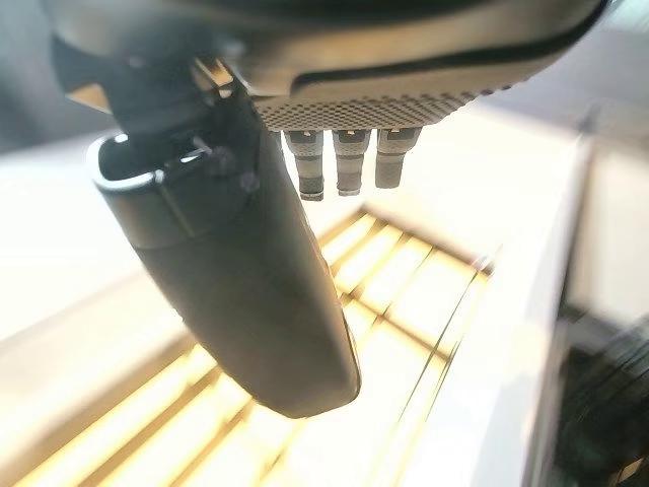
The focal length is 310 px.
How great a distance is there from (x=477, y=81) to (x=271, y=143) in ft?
0.145

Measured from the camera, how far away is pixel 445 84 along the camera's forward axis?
0.064m

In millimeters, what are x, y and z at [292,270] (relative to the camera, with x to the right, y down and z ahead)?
(-8, 4, 76)

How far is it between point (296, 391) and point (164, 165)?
77 millimetres

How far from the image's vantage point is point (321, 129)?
0.094 metres

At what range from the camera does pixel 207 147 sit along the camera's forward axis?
0.197 feet

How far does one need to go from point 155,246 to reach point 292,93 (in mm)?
44

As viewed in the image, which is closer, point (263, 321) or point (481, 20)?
point (481, 20)

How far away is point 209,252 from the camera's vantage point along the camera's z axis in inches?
2.65

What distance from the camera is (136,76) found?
52 mm

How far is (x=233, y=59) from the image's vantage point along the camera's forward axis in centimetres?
5.3

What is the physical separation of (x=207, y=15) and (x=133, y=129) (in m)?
0.026

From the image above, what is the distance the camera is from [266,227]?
0.229 ft

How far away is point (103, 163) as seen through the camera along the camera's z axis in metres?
0.063

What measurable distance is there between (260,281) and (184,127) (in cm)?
3.6

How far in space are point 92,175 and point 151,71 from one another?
0.082 feet

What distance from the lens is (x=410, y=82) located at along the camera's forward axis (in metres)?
0.062

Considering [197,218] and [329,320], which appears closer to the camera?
[197,218]

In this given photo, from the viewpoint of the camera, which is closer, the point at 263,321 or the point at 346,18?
the point at 346,18

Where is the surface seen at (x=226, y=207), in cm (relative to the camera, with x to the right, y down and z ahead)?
(-2.1, -1.0, 6.5)

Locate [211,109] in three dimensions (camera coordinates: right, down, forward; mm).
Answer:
(-21, -27, 57)
